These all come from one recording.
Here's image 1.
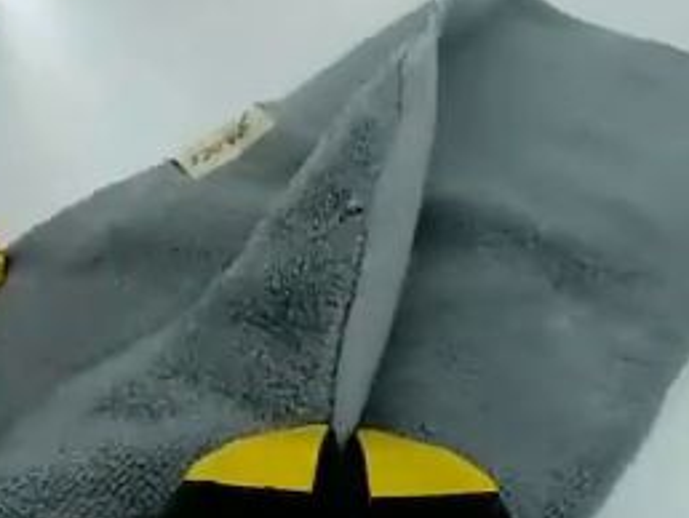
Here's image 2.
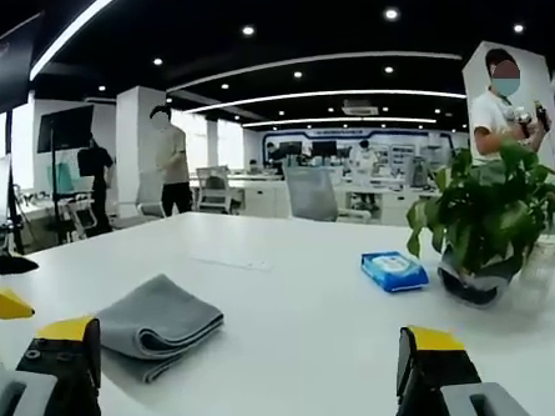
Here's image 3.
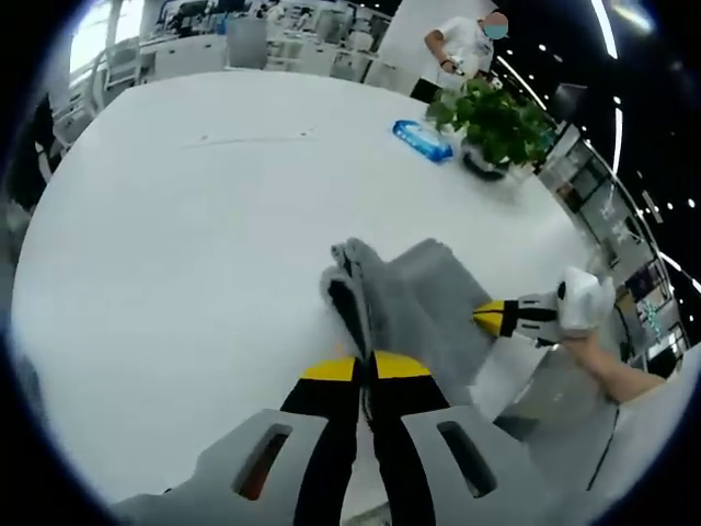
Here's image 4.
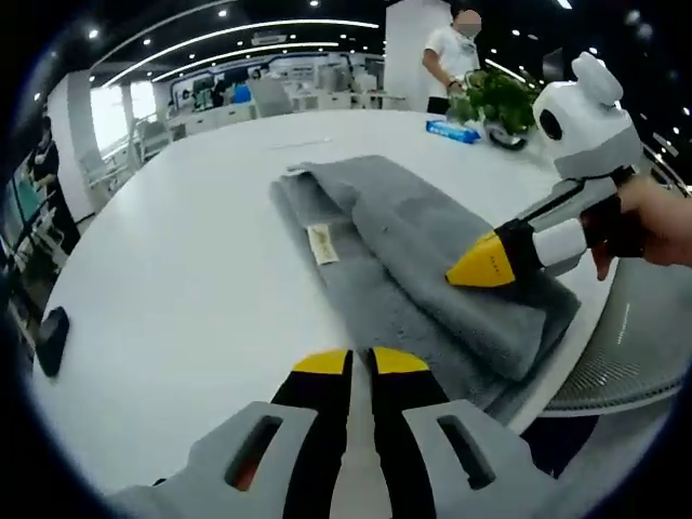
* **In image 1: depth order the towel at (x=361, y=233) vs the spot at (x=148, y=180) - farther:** The spot at (x=148, y=180)
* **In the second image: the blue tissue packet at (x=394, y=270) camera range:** 52.9 centimeters
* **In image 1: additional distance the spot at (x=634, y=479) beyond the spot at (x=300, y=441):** 2.3 centimeters
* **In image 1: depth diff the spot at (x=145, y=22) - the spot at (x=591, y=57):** 11.9 centimeters
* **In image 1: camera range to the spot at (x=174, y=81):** 26.9 centimeters
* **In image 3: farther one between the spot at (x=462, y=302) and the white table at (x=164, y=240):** The spot at (x=462, y=302)
